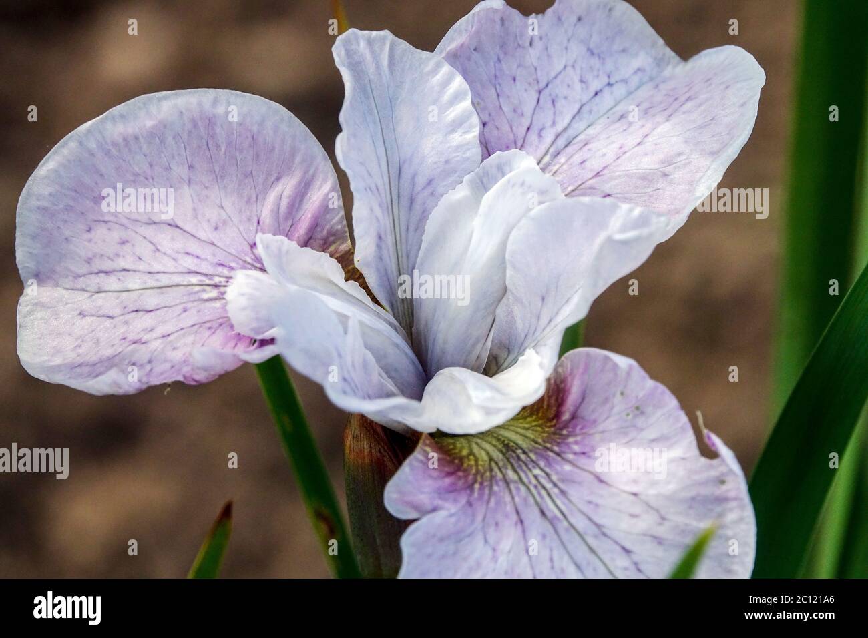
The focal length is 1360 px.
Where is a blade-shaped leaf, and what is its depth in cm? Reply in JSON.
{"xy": [213, 546], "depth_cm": 26.9}
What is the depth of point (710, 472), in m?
0.257
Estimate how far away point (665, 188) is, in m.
0.302
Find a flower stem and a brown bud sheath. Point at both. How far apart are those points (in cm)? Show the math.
Flower stem: at (308, 468), depth ≈ 29.9 cm
Brown bud sheath: at (368, 494), depth ≈ 27.9 cm
Gap in the image plane ≈ 1.4 cm
Depth gap = 29.9 − 27.9 = 2.0 cm
Total distance = √(gap in the image plane² + depth gap²) = √(1.4² + 2.0²) = 2.4 cm
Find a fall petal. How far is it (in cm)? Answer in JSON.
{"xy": [575, 487], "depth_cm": 26.6}
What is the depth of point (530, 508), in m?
0.263
